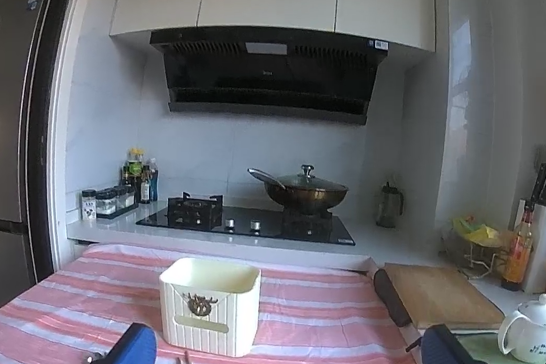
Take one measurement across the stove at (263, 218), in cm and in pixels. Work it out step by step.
Real size ≈ 70.3 cm
Edges: (164, 208), (345, 227)
Apparent size = √((345 − 164)² + (227 − 208)²) = 182 px
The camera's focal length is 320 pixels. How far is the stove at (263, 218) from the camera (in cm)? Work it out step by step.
Distance = focal length × real size ÷ apparent size = 320 × 70.3 ÷ 182 = 123.6 cm
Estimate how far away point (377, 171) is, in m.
1.458
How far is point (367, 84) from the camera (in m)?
1.205
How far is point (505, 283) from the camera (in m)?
0.738
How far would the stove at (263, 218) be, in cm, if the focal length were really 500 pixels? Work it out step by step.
Distance = focal length × real size ÷ apparent size = 500 × 70.3 ÷ 182 = 193.1 cm
